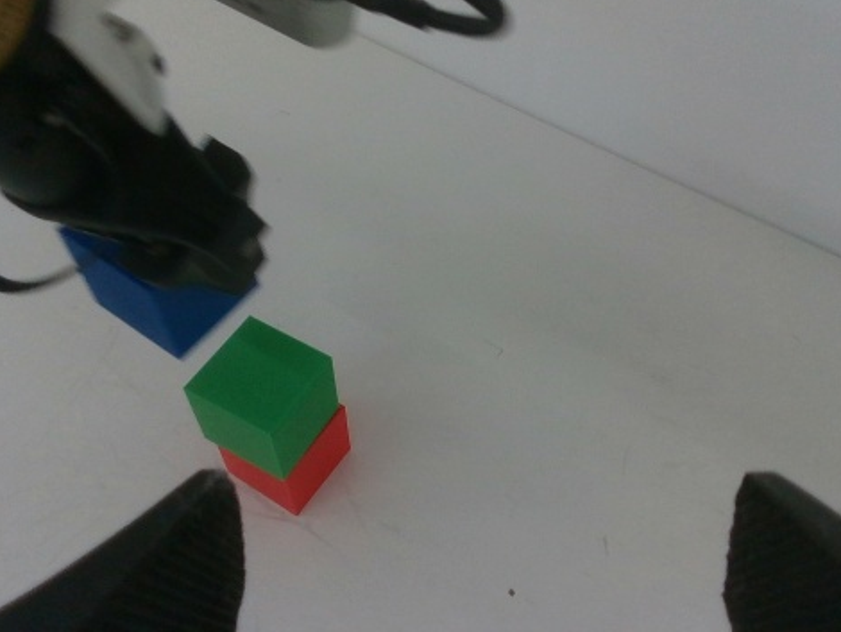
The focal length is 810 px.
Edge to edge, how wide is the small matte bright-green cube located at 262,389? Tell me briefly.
Something like 64 mm.
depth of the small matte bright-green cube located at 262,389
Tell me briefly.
Close to 387 mm.
